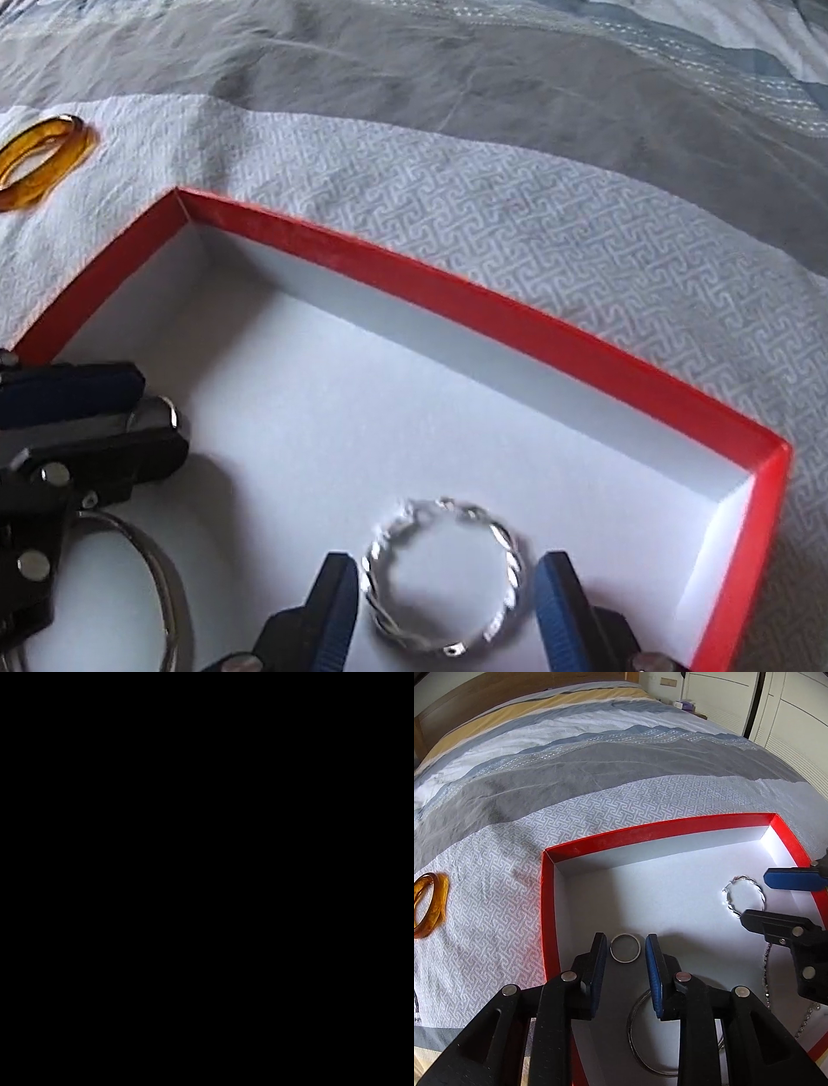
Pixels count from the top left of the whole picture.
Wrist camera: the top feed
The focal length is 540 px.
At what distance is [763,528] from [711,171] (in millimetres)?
174

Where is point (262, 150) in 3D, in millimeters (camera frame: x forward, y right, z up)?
(217, -66, 82)

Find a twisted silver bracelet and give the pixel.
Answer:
[442, 576]

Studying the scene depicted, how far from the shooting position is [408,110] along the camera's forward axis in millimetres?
229

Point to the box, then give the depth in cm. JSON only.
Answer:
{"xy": [481, 295], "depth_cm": 12.4}

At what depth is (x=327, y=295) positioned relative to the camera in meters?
0.160

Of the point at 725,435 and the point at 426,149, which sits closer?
the point at 725,435

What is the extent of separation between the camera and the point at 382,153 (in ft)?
0.685

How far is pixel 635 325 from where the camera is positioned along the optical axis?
0.507 feet

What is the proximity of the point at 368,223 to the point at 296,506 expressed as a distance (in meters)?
0.101

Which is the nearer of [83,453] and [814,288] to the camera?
[83,453]

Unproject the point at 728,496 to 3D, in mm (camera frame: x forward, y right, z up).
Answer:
(115, 80, -38)

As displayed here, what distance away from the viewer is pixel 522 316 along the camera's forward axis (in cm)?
12.1

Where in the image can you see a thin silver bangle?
(163, 592)

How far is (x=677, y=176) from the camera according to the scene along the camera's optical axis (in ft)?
0.659

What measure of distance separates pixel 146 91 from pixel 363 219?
0.190m

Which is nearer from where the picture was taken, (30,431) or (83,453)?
(83,453)

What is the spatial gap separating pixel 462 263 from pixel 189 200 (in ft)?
0.309

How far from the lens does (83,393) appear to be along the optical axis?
0.452 feet

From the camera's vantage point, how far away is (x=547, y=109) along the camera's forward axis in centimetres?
23.0
